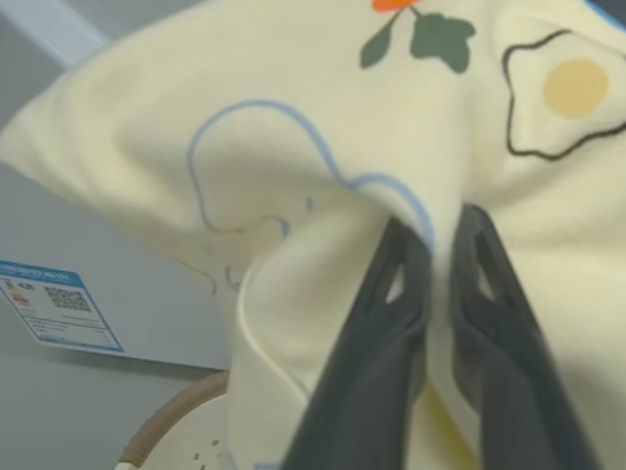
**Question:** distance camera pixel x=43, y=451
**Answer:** 49 cm

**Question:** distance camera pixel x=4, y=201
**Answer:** 36 cm

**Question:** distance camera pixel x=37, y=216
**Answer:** 37 cm

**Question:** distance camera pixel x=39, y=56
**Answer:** 26 cm

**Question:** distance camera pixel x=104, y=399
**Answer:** 51 cm

